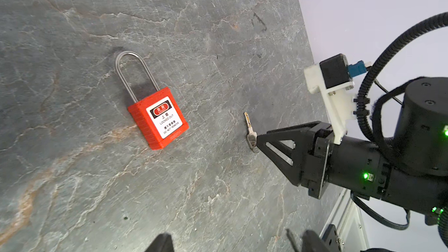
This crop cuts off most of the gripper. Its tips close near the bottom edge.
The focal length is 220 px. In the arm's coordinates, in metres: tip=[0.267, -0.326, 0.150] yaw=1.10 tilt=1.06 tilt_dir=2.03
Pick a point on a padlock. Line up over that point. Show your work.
Padlock: pixel (157, 114)
Spot straight below the gripper: (108, 224)
Gap right in the picture ≈ 0.021 m
Gap up in the picture ≈ 0.089 m
Picture right, in the arm's axes = (cos(yaw), sin(yaw)) = (cos(1.10), sin(1.10)) = (0.454, 0.891)
Picture up, in the arm's axes = (-sin(yaw), cos(yaw)) = (-0.891, 0.454)
Move = gap right × picture right + gap up × picture up = 0.021 × (0.454, 0.891) + 0.089 × (-0.891, 0.454) = (-0.070, 0.059) m
Goal = tip + move = (0.267, -0.326) + (-0.070, 0.059) = (0.197, -0.267) m
Distance to move = √((-0.070)² + 0.059²) = 0.092 m
Lined up before moving (within 0.02 m)? 0.092 ≥ 0.02, so no
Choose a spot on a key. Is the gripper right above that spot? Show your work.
Key: pixel (251, 137)
Spot straight below the gripper: (108, 224)
Gap right in the picture ≈ 0.185 m
Gap up in the picture ≈ 0.099 m
Picture right, in the arm's axes = (cos(yaw), sin(yaw)) = (cos(1.10), sin(1.10)) = (0.454, 0.891)
Picture up, in the arm's axes = (-sin(yaw), cos(yaw)) = (-0.891, 0.454)
Move = gap right × picture right + gap up × picture up = 0.185 × (0.454, 0.891) + 0.099 × (-0.891, 0.454) = (-0.004, 0.210) m
Goal = tip + move = (0.267, -0.326) + (-0.004, 0.210) = (0.263, -0.116) m
Distance to move = √((-0.004)² + 0.210²) = 0.210 m
Lined up (within 0.02 m)? 0.210 ≥ 0.02, so no
